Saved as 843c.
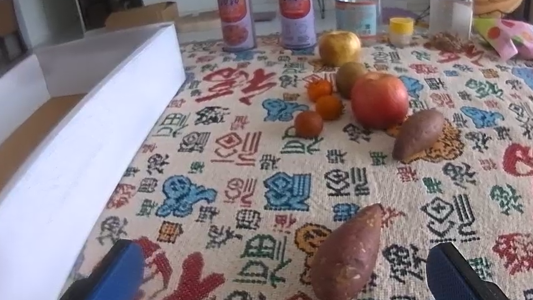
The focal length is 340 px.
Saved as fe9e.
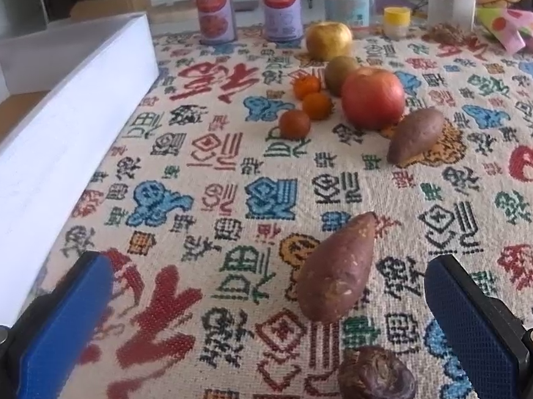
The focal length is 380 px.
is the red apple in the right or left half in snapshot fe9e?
right
